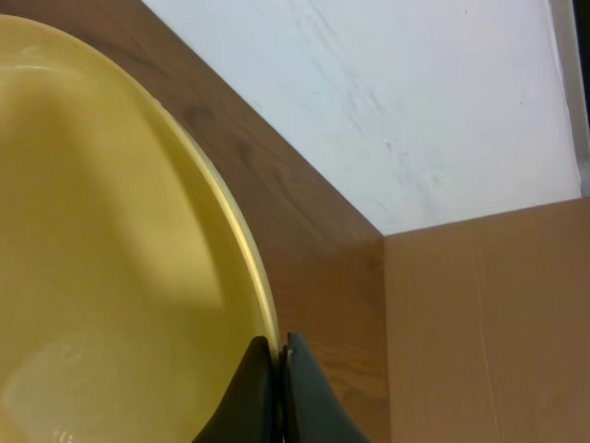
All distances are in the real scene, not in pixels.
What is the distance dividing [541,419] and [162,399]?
690mm

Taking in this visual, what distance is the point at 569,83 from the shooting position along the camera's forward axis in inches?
20.55

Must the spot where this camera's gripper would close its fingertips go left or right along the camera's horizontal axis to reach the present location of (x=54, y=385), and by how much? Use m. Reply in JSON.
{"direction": "left", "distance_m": 0.066}

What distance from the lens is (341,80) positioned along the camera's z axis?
52.8 centimetres

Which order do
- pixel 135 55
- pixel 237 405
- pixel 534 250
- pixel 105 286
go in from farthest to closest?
pixel 534 250
pixel 135 55
pixel 105 286
pixel 237 405

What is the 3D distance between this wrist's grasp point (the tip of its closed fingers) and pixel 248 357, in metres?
0.02

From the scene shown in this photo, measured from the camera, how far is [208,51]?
1.629 ft

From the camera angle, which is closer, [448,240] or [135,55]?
[135,55]

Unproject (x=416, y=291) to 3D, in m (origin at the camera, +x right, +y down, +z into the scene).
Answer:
(0.234, 0.135, 0.796)

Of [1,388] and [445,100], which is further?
[445,100]

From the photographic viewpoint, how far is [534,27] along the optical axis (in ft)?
1.49

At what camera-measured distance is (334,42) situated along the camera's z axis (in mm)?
478

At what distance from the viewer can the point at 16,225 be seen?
115 millimetres

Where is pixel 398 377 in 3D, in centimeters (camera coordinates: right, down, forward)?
(18.7, 28.3, 73.8)

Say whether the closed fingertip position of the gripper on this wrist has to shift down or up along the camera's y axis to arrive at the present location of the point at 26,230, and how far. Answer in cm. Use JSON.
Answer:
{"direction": "up", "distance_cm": 3.2}

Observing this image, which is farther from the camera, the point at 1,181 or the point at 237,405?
the point at 1,181

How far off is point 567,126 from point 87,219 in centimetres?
65.9

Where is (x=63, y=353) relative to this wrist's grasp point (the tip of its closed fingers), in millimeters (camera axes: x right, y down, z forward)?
(-63, 6, 21)

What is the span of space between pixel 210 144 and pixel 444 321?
0.53 metres

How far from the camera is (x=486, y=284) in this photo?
2.426ft

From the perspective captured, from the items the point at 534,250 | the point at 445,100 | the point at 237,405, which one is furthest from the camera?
the point at 534,250

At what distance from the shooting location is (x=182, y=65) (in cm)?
47.1

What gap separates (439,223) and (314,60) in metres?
0.47

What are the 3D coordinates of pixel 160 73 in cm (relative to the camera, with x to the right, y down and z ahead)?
(-15.2, -16.7, 43.7)

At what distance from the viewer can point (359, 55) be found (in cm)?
49.2

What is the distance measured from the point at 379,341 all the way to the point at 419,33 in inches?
20.50

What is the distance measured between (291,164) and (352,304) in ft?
0.86
